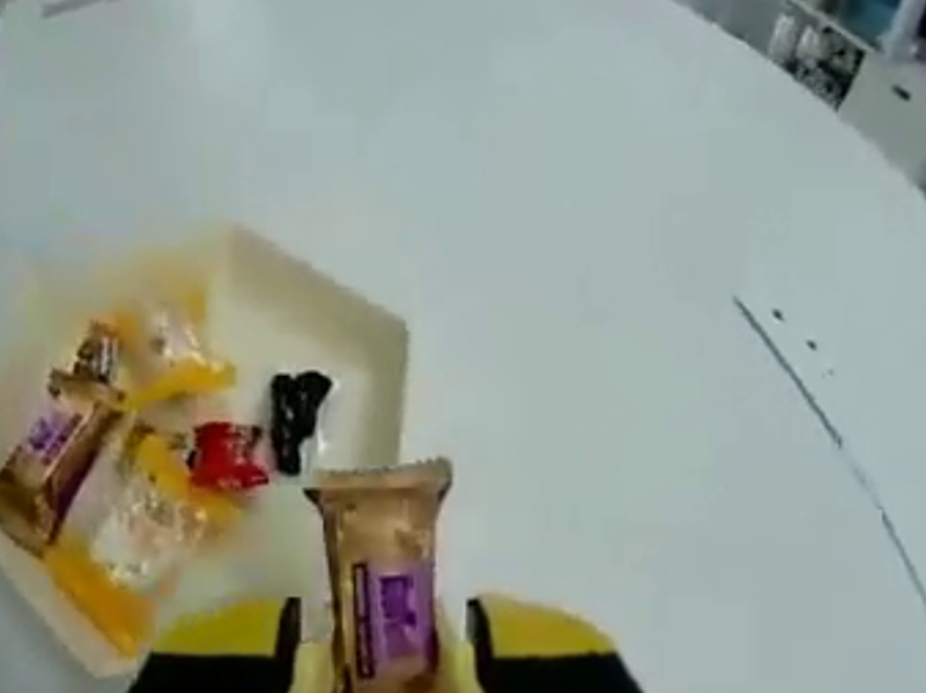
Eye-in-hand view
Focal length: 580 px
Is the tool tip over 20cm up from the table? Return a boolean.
False
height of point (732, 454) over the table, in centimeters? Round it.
0
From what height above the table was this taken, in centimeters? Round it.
23
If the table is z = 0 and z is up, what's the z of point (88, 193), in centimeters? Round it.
0
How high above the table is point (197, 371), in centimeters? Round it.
3
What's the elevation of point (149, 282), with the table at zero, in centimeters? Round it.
2
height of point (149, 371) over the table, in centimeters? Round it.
3
